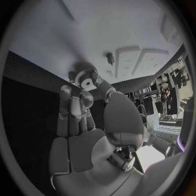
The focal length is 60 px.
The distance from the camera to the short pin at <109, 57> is 0.10 m.
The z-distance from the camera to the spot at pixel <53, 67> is 0.09 m.
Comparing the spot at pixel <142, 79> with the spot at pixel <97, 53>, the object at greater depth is the spot at pixel <142, 79>.
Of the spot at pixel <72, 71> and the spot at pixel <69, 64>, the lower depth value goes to the spot at pixel <69, 64>.
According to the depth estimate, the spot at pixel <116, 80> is 0.22 m from the camera.
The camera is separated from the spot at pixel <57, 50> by 0.07 m.
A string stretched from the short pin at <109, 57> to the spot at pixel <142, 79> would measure 0.28 m.
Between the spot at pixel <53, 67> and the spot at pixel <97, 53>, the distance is 0.10 m.
